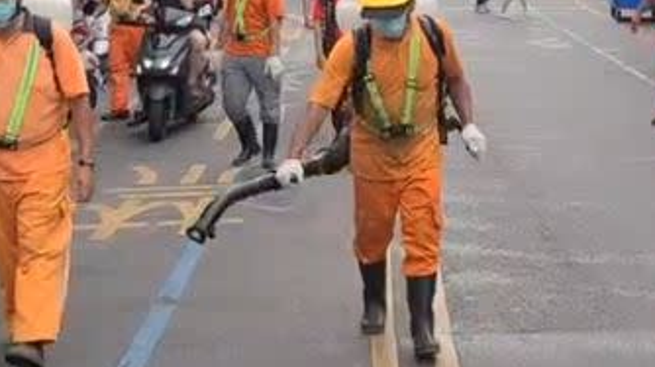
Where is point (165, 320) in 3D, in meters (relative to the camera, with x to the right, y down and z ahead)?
(-0.77, 0.65, 7.29)

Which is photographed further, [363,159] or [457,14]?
[457,14]

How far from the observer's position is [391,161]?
645cm

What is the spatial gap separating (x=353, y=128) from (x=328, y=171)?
302 mm

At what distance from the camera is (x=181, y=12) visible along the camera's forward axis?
1402 centimetres

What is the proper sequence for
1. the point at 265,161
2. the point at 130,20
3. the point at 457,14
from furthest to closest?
the point at 457,14 → the point at 130,20 → the point at 265,161

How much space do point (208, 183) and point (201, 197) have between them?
601mm

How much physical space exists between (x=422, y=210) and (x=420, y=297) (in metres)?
0.38

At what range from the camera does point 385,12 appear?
626 cm

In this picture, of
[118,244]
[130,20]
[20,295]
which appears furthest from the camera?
[130,20]

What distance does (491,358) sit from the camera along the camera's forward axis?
648 cm

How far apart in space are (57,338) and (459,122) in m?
2.05

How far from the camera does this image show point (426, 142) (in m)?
6.47

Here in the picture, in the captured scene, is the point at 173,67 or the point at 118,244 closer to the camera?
the point at 118,244

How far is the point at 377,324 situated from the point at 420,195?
792 mm

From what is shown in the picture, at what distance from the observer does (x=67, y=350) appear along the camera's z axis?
6.83 m

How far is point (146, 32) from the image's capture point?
1410 cm

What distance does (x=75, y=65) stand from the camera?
21.2 feet

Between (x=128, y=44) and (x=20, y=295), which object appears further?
(x=128, y=44)

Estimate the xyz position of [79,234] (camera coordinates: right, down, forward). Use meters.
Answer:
(-1.51, 0.31, 9.42)

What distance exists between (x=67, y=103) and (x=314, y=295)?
1.81 metres

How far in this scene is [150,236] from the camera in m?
9.31

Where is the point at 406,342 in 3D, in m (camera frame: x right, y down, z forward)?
(0.36, 0.71, 6.79)
